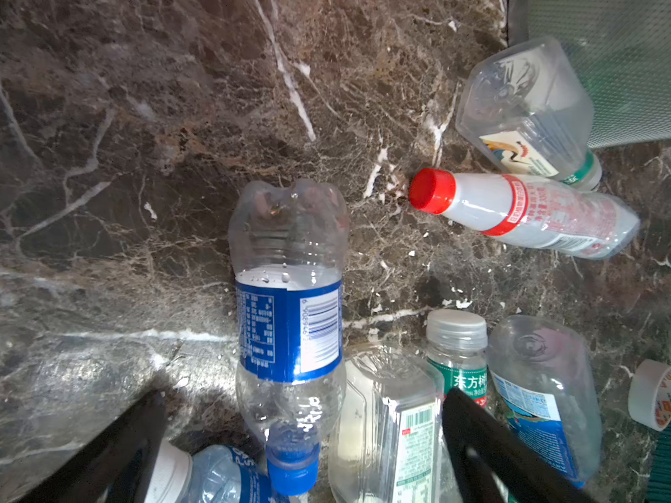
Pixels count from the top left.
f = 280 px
lateral offset of the blue-labelled bottle at x=287, y=325 from the gripper fingers (cm)?
0.5 cm to the left.
In the approach direction, what's the distance between the fingertips and the blue-labelled bottle at x=287, y=325 (cm)?
Around 3.9 cm.
